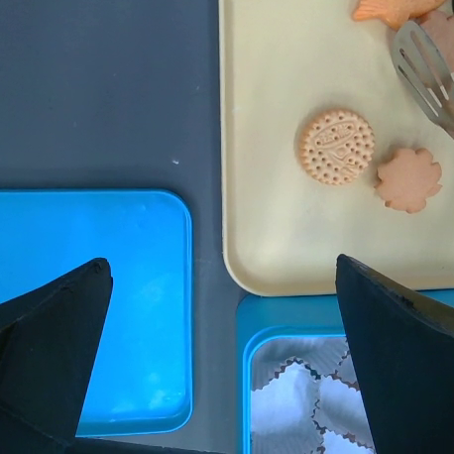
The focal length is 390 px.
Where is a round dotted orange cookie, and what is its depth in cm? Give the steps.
Location: (336, 147)
Opposite edges: (311, 174), (362, 118)
Size in the image = √((362 − 311)² + (174 − 118)²) = 76 px
Actual size ≈ 4.8 cm
Depth = focal length × actual size / size in the image = 390 × 4.8 / 76 = 24.6 cm
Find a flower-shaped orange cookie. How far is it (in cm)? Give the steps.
Location: (408, 176)
Opposite edges: (408, 149), (408, 212)
Size in the image = 212 − 149 = 63 px
Actual size ≈ 4.2 cm
Depth = focal length × actual size / size in the image = 390 × 4.2 / 63 = 26.0 cm
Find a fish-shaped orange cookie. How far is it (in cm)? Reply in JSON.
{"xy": [394, 0], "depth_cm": 22.7}
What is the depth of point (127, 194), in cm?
25.7
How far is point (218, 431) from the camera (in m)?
0.307
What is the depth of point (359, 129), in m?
0.246
